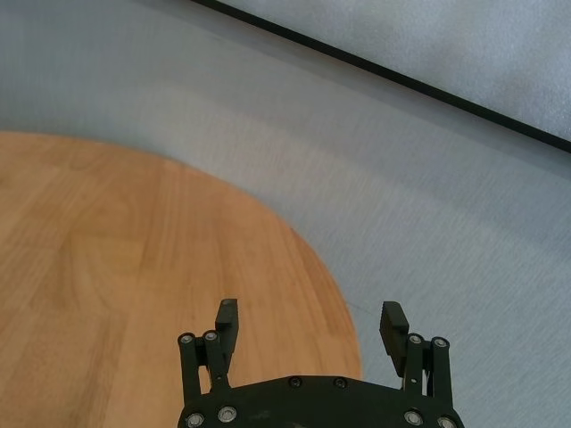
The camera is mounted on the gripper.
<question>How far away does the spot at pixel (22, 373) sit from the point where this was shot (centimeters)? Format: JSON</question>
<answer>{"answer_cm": 23.5}</answer>
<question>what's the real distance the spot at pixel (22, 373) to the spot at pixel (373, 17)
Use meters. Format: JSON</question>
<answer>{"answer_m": 0.488}</answer>
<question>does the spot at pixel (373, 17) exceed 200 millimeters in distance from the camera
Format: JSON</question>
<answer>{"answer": true}</answer>
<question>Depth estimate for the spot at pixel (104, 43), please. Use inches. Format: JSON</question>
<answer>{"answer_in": 21.8}</answer>
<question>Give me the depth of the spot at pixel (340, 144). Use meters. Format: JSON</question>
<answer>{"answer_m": 0.514}</answer>
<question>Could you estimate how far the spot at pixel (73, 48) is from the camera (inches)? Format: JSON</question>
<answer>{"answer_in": 22.5}</answer>
